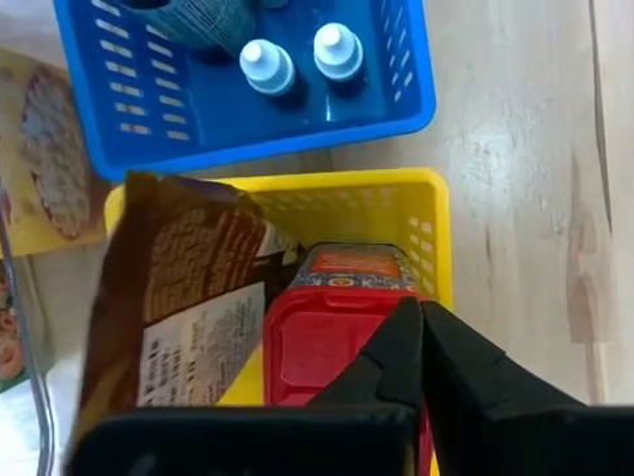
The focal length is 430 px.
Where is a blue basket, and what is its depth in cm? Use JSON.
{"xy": [259, 126], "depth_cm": 18.7}
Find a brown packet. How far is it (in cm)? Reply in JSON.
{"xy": [180, 291], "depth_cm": 9.7}
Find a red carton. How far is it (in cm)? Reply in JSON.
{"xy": [330, 349], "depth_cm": 10.6}
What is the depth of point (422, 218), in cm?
14.4
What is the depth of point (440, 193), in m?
0.132
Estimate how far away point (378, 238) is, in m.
0.171
